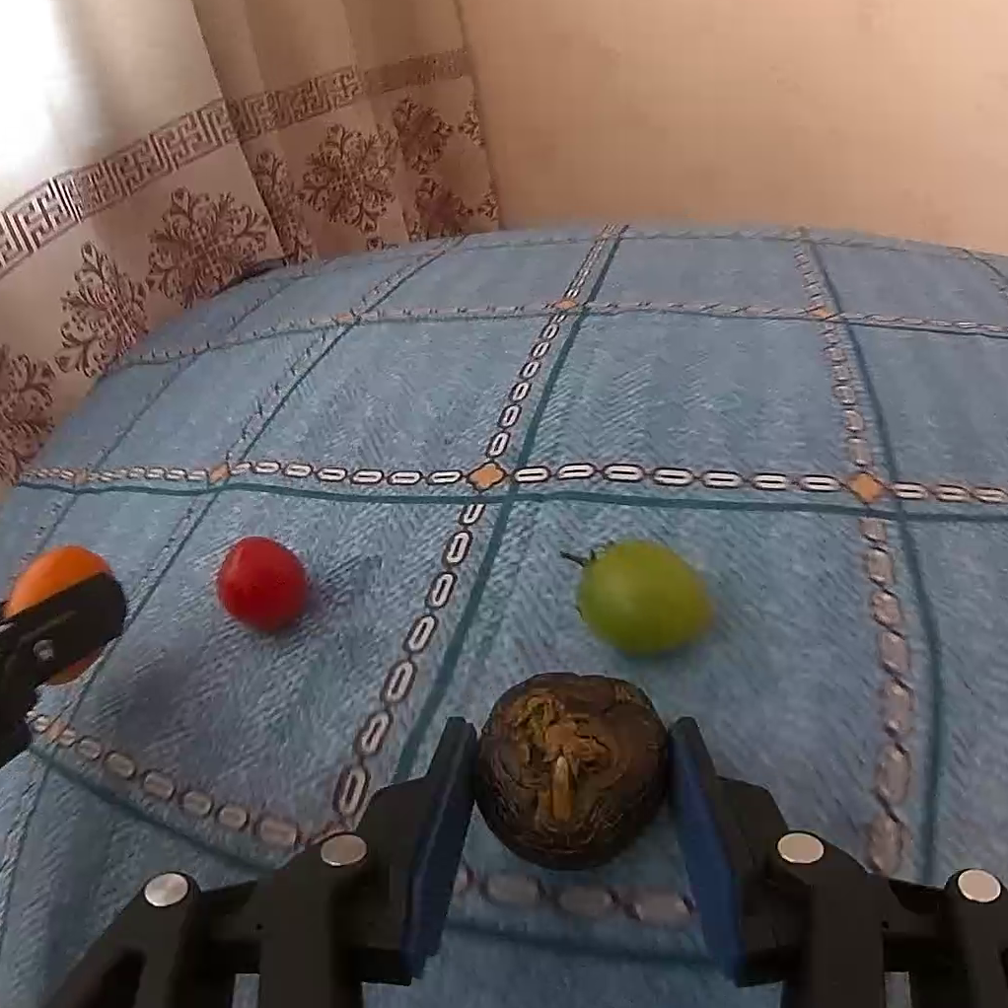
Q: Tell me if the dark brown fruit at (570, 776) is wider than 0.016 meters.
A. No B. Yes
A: B
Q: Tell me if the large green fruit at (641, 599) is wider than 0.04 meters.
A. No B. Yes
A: A
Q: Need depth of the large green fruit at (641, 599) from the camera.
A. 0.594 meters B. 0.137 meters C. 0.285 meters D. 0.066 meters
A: B
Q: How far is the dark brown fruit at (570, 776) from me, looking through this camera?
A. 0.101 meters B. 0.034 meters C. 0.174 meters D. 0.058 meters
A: A
